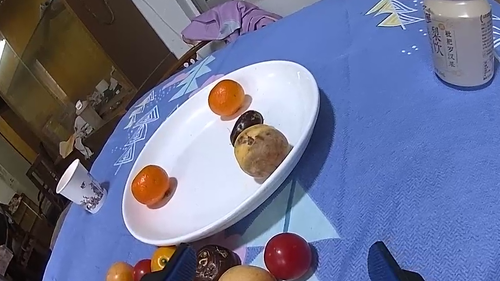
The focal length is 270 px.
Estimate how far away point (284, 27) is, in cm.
47.2
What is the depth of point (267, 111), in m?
0.302
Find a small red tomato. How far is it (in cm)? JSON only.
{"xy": [287, 253], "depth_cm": 16.0}
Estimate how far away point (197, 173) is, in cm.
29.4
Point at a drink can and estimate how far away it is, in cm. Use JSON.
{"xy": [458, 12], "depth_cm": 15.0}
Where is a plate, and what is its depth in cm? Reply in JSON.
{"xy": [214, 193], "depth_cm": 25.8}
